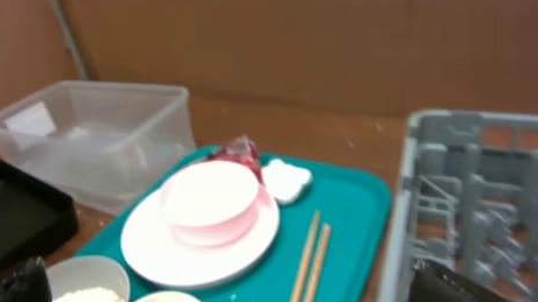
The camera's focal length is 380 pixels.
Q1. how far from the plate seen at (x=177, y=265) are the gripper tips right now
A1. 340 mm

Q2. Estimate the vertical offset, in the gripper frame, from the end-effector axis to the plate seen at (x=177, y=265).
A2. down 226 mm

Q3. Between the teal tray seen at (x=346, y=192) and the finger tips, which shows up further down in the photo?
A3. the finger tips

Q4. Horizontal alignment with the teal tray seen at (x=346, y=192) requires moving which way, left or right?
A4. right

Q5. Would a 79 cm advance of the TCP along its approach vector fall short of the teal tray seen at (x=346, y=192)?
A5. no

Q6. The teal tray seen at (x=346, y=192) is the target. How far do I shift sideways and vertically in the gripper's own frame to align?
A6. right 147 mm; down 188 mm

